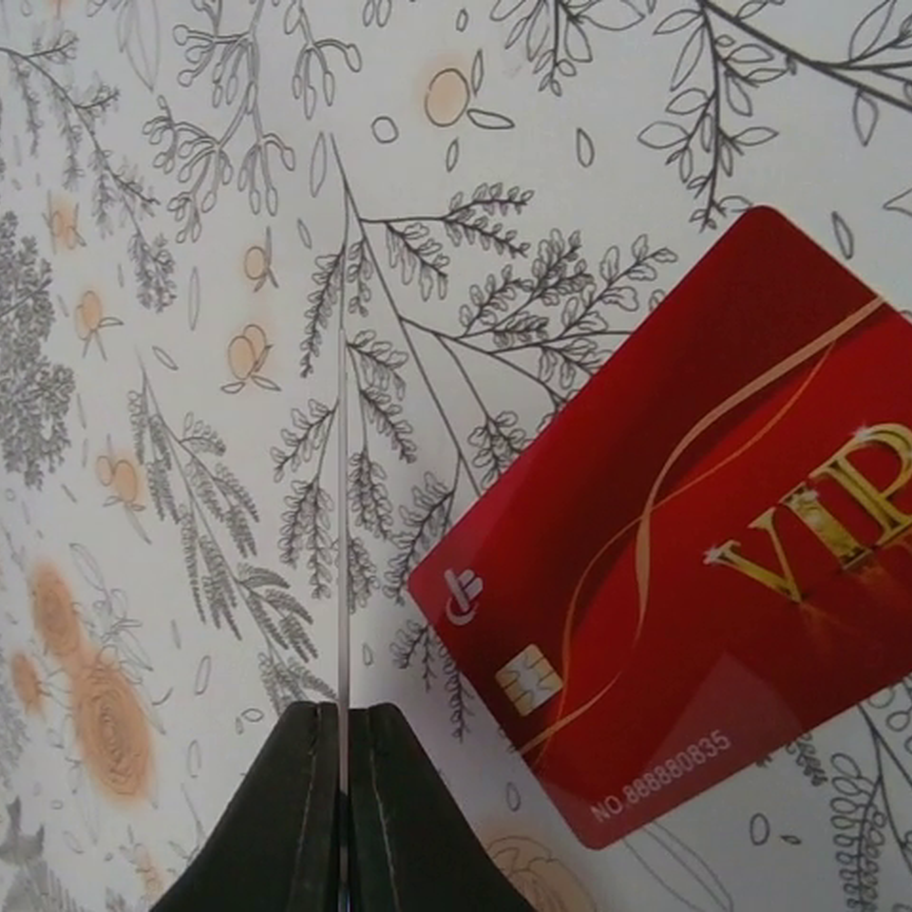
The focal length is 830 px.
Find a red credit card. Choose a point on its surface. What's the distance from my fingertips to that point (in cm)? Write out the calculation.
Where the fingertips would meet: at (349, 751), depth ≈ 9.5 cm
Red credit card: at (785, 508), depth ≈ 10.5 cm
Forward = object depth - fingertip depth = 10.5 - 9.5 = 1.0 cm
Right of the fingertips ≈ 5.6 cm
Down from the fingertips ≈ -2.7 cm
Total distance = √(forward² + right² + down²) = √(1.0² + 5.6² + (-2.7)²) = 6.3 cm
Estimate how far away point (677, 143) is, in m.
0.110
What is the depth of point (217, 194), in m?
0.181
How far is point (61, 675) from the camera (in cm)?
26.1
